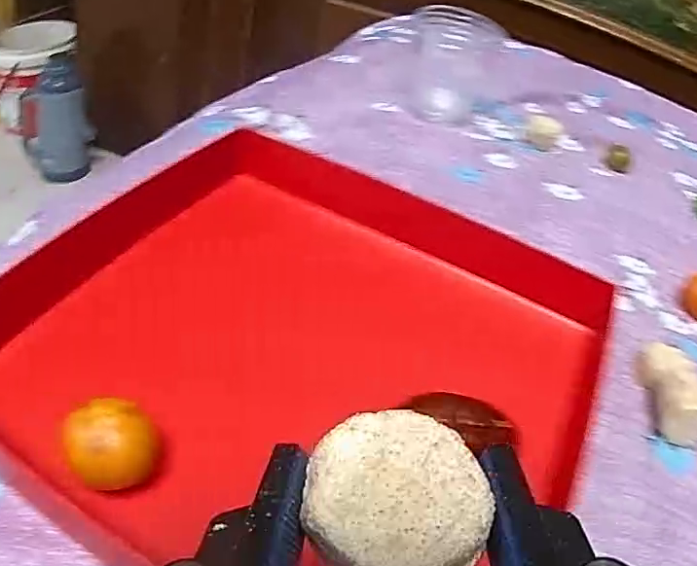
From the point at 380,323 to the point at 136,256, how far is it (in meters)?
0.127

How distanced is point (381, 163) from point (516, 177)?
0.107 m

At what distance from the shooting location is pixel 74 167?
5.301ft

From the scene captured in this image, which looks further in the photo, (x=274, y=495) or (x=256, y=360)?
(x=256, y=360)

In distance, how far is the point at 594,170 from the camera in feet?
1.557

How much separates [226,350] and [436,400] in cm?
9.4

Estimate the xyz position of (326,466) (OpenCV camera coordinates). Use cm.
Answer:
(-0.4, 3.2, 10.0)

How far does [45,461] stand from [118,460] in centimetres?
4.1

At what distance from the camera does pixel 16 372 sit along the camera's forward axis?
221 mm

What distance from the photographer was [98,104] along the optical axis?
166.6cm

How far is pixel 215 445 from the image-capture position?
0.711 feet

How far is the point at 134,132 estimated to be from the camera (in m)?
1.674

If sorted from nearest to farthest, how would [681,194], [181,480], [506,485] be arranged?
[506,485] < [181,480] < [681,194]

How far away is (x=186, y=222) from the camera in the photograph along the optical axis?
1.045 ft

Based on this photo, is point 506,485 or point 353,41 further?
point 353,41

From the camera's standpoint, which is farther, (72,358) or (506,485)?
(72,358)

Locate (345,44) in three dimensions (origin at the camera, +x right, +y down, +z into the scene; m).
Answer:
(-0.007, -0.261, 0.617)

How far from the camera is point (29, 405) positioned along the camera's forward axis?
0.694ft

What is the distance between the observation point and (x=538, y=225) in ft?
1.270

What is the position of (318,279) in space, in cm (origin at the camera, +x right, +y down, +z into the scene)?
(-1.5, -0.2, 30.2)

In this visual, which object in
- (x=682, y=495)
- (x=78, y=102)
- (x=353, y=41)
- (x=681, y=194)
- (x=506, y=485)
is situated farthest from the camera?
(x=78, y=102)

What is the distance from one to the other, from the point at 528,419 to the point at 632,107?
53.0 cm

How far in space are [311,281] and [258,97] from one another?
210mm
